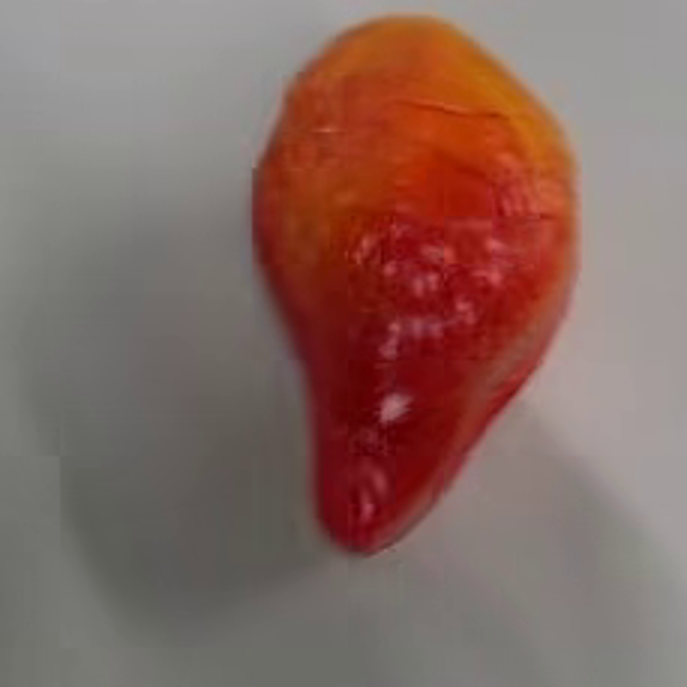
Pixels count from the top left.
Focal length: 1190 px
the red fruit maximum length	61 mm
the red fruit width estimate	40 mm
